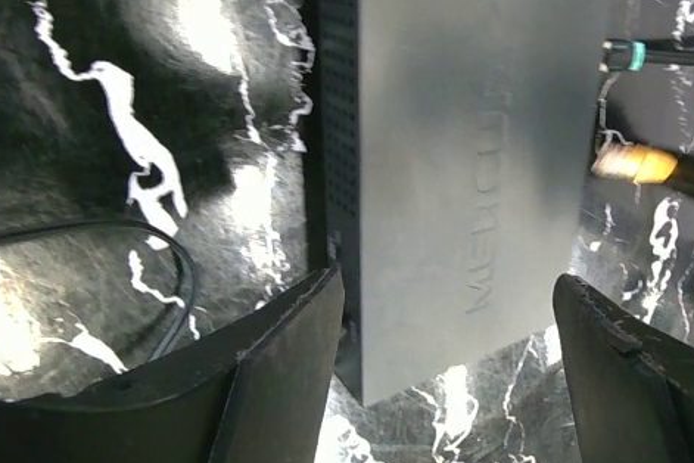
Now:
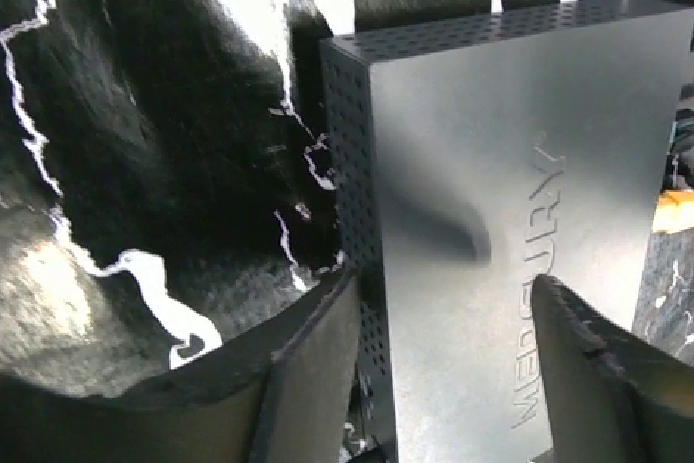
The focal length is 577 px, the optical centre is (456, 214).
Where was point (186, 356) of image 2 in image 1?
[144, 186]
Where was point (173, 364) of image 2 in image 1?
[130, 195]
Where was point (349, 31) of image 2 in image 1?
out of view
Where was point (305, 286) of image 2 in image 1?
[260, 139]
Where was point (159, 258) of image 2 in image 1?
[129, 76]
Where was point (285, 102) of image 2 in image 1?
out of view
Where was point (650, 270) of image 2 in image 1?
[585, 208]
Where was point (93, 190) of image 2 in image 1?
out of view
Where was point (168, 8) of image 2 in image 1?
out of view
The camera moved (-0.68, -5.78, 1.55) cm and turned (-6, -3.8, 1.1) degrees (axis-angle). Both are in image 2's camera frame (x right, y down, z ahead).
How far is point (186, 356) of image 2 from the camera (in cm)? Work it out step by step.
Match in image 1: (144, 186)
Lens distortion: small
Without the rotation = (144, 186) rotated by (6, 3.8, -1.1) degrees = (188, 132)
Disparity in y = 132 - 356 = -224 px
Pixels from centre = 132 - 214 = -82 px
Depth = (focal length · move down - pixels from centre · move ahead) / disparity = (577 · (-5.78) - (-82) · 1.55) / (-224) = (-3335.06 - (-127.1)) / (-224) = -3207.96 / (-224) = 14.3 cm
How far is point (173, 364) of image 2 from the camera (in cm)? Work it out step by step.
Match in image 1: (130, 195)
Lens distortion: small
Without the rotation = (130, 195) rotated by (6, 3.8, -1.1) degrees = (175, 142)
Disparity in y = 142 - 364 = -222 px
Pixels from centre = 142 - 214 = -72 px
Depth = (focal length · move down - pixels from centre · move ahead) / disparity = (577 · (-5.78) - (-72) · 1.55) / (-222) = (-3335.06 - (-111.6)) / (-222) = -3223.46 / (-222) = 14.5 cm
